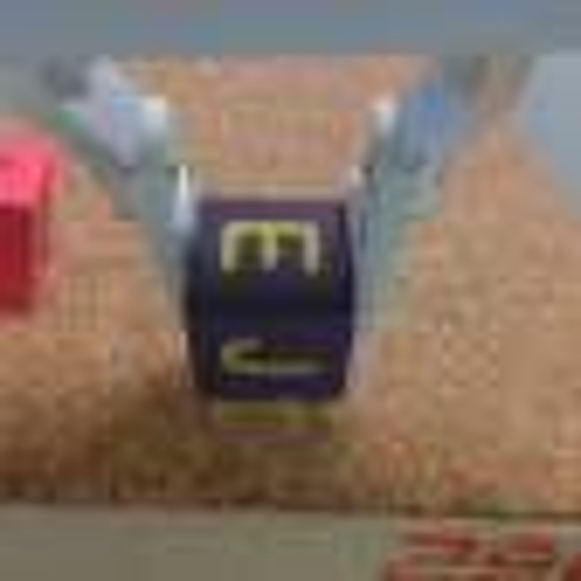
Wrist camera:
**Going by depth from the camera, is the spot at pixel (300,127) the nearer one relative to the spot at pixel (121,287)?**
No.

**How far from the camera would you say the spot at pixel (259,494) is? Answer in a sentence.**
The estimated depth of the spot at pixel (259,494) from the camera is 18.2 centimeters.

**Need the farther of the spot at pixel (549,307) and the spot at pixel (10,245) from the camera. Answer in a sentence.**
Of the spot at pixel (549,307) and the spot at pixel (10,245), the one farther from the camera is the spot at pixel (549,307).

